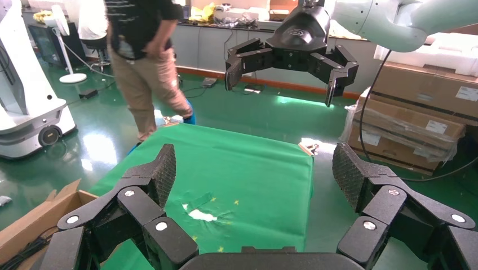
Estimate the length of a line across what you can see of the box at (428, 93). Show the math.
Physical span ≈ 29.4 cm
Edges: (423, 113), (436, 68)
Span in the image = √((436 − 423)² + (113 − 68)²) = 47 px
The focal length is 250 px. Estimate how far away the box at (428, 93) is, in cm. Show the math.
Distance = focal length × physical span ÷ span in the image = 250 × 29.4 ÷ 47 = 156.4 cm
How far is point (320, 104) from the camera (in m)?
2.876
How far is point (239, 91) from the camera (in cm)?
311.2
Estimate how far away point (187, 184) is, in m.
0.690
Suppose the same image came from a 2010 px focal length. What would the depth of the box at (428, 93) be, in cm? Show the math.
Distance = focal length × physical span ÷ span in the image = 2010 × 29.4 ÷ 47 = 1257.3 cm
